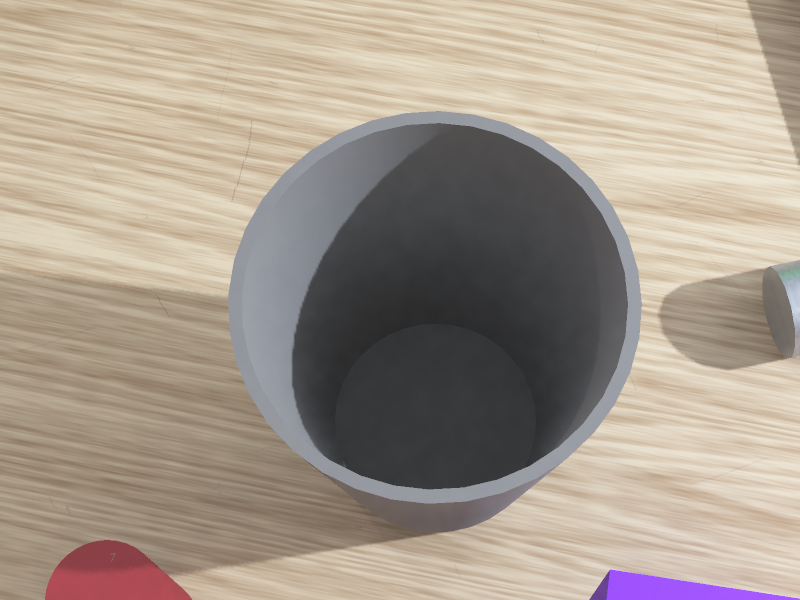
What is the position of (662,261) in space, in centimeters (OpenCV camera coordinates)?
(7.8, -1.1, 45.6)

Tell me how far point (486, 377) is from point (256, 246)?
0.389 feet

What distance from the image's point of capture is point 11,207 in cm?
46.7

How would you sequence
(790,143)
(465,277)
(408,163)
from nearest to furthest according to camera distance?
(408,163) < (465,277) < (790,143)

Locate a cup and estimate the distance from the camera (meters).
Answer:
[434,313], 0.441 meters

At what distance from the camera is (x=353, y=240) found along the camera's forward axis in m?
0.39

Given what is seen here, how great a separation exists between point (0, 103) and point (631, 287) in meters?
0.23

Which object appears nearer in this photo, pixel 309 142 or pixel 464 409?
pixel 464 409

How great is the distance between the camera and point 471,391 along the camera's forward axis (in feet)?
1.45

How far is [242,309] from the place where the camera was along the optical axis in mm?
337

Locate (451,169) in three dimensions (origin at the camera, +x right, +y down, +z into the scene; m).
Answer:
(0.012, -0.031, 0.368)

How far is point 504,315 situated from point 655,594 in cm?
9.4

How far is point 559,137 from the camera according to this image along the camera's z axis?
0.47 m

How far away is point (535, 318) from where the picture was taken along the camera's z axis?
41.1 centimetres

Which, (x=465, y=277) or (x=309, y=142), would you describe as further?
(x=309, y=142)

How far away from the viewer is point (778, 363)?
44.6 cm

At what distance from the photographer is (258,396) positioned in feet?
1.08

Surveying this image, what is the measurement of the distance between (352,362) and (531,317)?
0.06 m
